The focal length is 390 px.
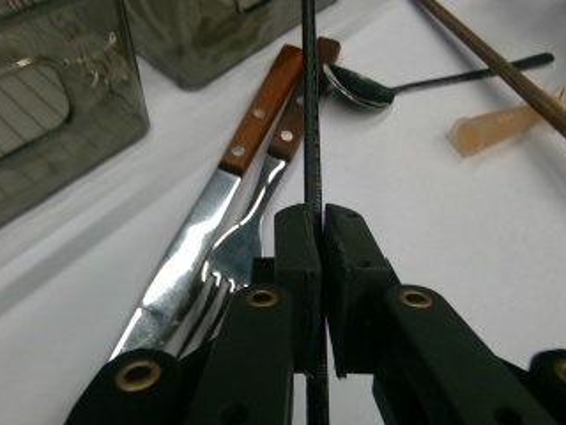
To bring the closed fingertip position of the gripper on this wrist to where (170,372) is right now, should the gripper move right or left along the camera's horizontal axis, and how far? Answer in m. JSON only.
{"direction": "left", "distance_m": 0.026}

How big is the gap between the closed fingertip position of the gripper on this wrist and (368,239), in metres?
0.029

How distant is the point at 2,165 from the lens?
0.454 ft

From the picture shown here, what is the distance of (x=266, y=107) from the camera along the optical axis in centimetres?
19.8

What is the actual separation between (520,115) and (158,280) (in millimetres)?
207

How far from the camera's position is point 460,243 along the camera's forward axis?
0.183m

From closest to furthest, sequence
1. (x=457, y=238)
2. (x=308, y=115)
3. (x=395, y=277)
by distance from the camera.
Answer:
(x=395, y=277) < (x=308, y=115) < (x=457, y=238)

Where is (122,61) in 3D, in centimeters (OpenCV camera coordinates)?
(-6.4, -6.0, 15.2)

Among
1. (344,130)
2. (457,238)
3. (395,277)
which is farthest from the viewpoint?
(344,130)

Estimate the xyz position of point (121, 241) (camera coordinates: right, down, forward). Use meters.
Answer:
(-0.069, 0.012, 0.162)

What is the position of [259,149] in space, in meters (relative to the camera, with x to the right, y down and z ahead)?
(-0.012, -0.031, 0.192)

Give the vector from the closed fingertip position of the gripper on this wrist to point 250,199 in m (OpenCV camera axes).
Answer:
(-0.024, -0.014, 0.065)

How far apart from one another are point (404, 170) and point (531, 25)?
19.7 centimetres

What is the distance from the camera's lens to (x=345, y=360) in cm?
7.9

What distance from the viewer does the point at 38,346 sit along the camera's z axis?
13.8 centimetres

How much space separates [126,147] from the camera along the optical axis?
0.612 feet

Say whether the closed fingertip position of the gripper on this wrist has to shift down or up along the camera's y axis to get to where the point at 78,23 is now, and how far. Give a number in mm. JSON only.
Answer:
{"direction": "up", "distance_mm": 71}

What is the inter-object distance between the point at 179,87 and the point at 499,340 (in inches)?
7.84

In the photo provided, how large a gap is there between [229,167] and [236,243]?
0.037 m

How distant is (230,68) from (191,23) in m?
0.046

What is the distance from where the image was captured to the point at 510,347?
0.160 metres

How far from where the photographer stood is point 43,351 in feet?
0.451

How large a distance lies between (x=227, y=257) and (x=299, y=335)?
0.286ft

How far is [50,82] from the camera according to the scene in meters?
0.200

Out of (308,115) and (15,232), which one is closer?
(308,115)

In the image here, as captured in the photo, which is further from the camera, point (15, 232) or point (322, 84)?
point (322, 84)

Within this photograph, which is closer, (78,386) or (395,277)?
(395,277)
